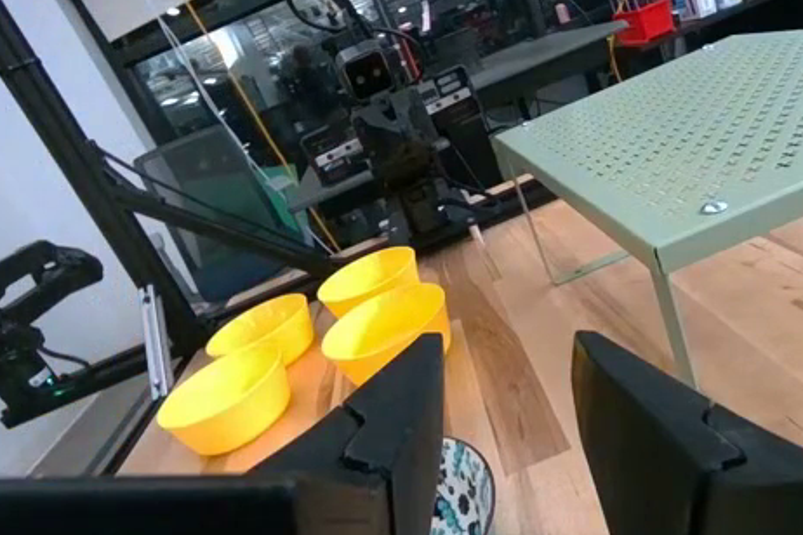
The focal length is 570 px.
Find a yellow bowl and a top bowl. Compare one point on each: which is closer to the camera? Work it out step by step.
Yellow bowl: at (402, 315), depth ~ 54.7 cm
Top bowl: at (367, 268), depth ~ 66.8 cm
Depths: 54.7 < 66.8
Closer to the camera: yellow bowl
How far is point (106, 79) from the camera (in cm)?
275.9
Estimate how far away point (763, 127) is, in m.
0.259
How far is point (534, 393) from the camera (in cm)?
40.1
